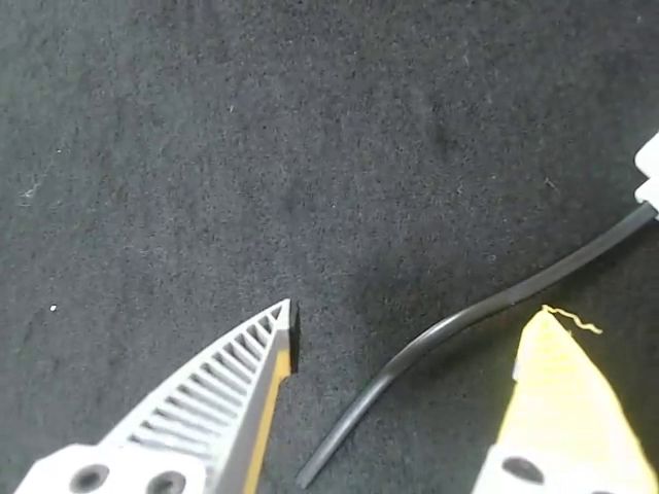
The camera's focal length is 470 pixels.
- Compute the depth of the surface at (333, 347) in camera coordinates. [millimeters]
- around 152 millimeters
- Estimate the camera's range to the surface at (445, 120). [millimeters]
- around 153 millimeters
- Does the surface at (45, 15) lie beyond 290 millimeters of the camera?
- no
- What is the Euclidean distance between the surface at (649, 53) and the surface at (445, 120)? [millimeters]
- around 62 millimeters
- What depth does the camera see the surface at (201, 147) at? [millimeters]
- around 176 millimeters
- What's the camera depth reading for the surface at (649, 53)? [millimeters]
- around 140 millimeters
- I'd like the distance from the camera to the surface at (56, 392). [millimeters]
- around 178 millimeters
